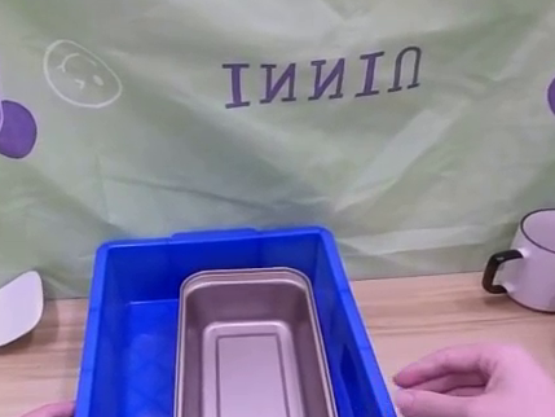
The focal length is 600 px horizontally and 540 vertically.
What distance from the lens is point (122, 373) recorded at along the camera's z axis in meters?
0.582

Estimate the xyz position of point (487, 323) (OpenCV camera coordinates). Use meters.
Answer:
(0.222, 0.136, 0.660)

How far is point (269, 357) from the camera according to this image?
1.912 feet

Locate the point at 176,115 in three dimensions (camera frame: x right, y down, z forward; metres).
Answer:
(-0.093, -0.094, 0.551)

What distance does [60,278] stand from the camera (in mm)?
650

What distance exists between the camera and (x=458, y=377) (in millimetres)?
412

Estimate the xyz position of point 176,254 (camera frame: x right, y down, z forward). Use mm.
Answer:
(-105, 53, 618)

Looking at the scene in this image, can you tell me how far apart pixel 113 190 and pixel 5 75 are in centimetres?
15.1

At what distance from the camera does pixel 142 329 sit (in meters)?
0.622

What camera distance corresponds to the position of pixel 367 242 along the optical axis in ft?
2.199

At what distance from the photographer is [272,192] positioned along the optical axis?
0.616 meters

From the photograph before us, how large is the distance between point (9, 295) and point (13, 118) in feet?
0.734

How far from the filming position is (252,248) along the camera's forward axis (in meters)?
0.628

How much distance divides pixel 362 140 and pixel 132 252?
0.871 ft

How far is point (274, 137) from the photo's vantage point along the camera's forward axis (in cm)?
57.6
